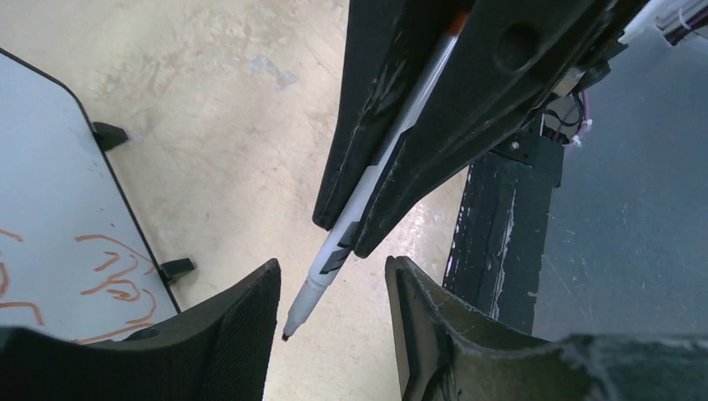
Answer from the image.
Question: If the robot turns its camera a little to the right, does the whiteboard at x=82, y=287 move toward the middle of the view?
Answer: No.

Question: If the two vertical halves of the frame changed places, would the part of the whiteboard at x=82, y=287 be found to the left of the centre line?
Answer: No.

